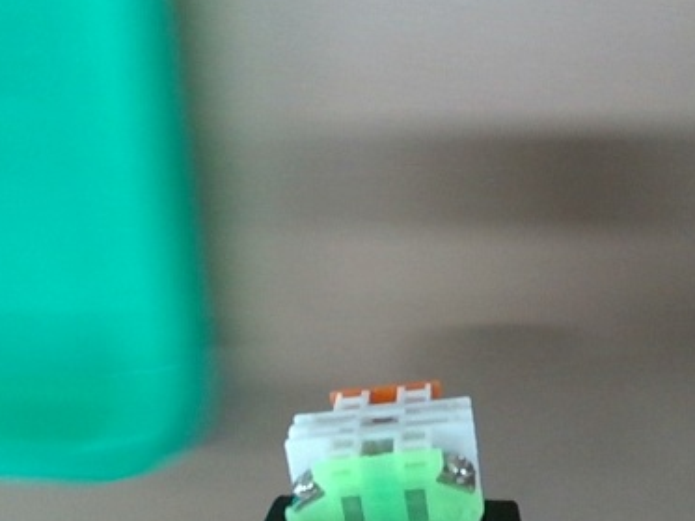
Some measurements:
The spot at pixel (394, 209) is how far from the camera? Answer in a sentence. Answer: Seen from the camera, the spot at pixel (394, 209) lies at a depth of 23 centimeters.
camera to the spot at pixel (269, 220) distance pls
Answer in a sentence. Answer: In this image, the depth of the spot at pixel (269, 220) is roughly 24 centimeters.
Can you tell how far the spot at pixel (299, 146) is from the camera? Answer in a sentence. Answer: By my estimate, the spot at pixel (299, 146) is 23 centimeters from the camera.
